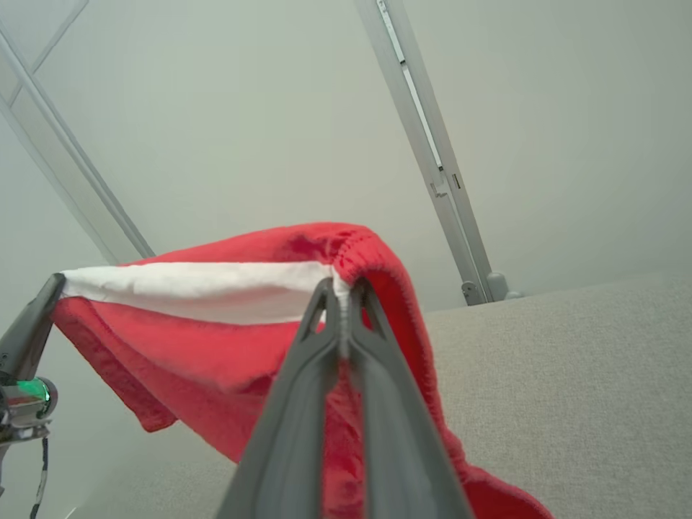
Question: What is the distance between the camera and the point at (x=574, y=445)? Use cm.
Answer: About 31.9 cm

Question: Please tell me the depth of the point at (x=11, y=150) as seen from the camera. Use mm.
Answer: About 954 mm

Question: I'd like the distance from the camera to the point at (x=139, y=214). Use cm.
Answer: About 114.6 cm

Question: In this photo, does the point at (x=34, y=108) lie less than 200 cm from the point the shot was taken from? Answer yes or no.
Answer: Yes

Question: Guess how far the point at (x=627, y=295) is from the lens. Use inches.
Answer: About 18.3 in

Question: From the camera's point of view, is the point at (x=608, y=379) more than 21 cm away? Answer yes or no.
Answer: Yes

